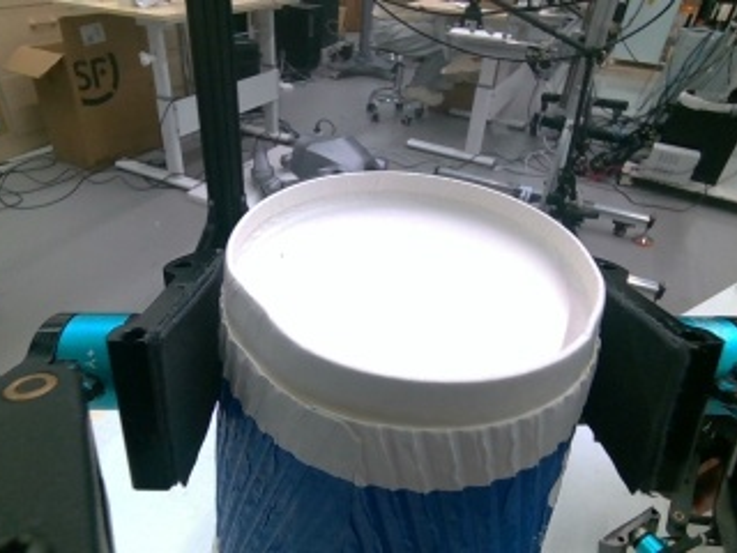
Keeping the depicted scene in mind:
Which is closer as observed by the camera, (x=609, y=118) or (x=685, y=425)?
(x=685, y=425)

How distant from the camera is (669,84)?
104.24 inches

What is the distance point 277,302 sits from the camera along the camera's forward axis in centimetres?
7.4

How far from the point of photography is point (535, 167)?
2707 mm

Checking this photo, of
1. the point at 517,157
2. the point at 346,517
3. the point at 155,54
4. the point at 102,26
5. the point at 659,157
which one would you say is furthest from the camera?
the point at 517,157

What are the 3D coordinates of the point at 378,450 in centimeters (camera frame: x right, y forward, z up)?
(0.1, 6.3, -2.2)

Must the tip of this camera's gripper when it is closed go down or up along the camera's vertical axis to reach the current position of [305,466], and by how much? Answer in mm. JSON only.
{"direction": "down", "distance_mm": 19}

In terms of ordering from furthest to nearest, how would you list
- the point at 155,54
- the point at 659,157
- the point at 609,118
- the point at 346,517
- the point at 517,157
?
the point at 609,118 > the point at 517,157 > the point at 659,157 > the point at 155,54 > the point at 346,517

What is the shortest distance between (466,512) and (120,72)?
8.591ft

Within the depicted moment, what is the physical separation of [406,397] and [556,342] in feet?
0.089

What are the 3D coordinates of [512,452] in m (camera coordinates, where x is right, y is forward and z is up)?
(0.019, 0.066, -0.023)

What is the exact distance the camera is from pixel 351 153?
2.023m

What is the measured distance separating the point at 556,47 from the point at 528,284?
1.499 m

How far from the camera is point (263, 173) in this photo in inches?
86.98

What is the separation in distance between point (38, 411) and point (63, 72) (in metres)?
2.497

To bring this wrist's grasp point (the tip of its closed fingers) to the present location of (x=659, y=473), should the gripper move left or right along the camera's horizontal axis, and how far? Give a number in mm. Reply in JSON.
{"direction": "right", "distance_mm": 41}

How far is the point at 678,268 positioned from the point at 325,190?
7.425 ft

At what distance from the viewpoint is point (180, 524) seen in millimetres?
392

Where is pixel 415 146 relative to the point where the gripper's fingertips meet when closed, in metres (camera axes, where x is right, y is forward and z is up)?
(0.258, 2.716, 0.739)

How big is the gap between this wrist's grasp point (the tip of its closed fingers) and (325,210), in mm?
29

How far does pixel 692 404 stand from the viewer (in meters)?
0.075

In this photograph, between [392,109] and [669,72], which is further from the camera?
[392,109]

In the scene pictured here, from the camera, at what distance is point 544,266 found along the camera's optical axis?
90 millimetres

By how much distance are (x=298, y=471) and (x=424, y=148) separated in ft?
9.364

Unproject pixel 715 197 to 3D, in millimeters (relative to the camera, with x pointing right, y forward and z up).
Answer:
(1678, 2497, 386)

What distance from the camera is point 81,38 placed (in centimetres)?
202.2
